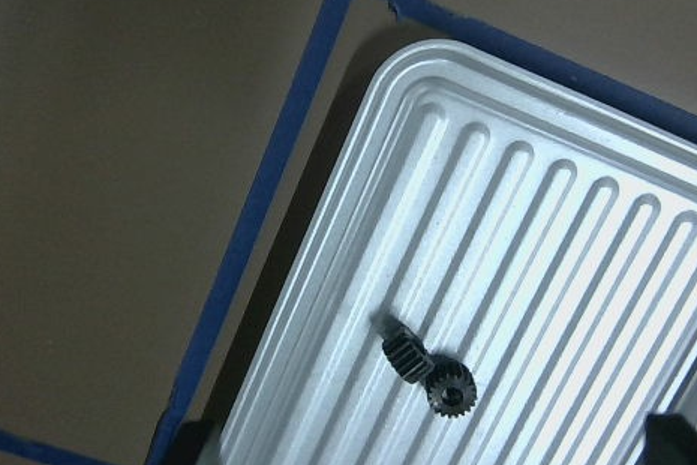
TCP line-up move for the ribbed silver metal tray at pixel (604, 267) = right 9cm / up 0cm
the ribbed silver metal tray at pixel (604, 267) depth (from camera) = 30cm
